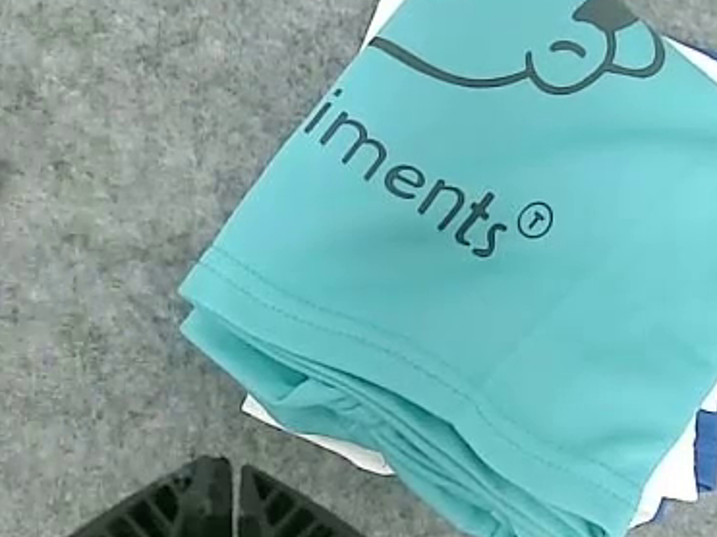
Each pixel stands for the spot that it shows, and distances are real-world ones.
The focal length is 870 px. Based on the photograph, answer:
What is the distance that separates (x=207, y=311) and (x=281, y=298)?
2.2 cm

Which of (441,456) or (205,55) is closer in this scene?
(441,456)

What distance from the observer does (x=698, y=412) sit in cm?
29.0

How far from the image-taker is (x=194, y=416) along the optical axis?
0.287 meters

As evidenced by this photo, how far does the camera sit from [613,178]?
279 millimetres

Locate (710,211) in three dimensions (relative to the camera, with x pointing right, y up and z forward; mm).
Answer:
(107, 17, 280)

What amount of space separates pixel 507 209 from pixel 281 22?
0.108 meters

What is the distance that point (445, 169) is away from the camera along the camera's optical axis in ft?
0.892

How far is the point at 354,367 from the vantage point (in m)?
0.248

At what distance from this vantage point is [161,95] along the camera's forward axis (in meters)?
0.299

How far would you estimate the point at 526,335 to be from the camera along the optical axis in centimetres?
26.2

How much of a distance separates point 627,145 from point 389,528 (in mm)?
147

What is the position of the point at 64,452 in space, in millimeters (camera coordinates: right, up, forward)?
(-96, -60, 275)

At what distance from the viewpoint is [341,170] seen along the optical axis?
0.874 ft

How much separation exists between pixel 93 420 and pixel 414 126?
0.139 meters

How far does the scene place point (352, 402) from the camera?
25.1cm

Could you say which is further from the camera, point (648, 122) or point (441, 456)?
point (648, 122)

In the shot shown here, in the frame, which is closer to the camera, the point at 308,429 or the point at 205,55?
the point at 308,429

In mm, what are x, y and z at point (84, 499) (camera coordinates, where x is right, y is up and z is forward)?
(-89, -75, 274)

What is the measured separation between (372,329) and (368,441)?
34mm

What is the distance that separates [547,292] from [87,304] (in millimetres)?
147
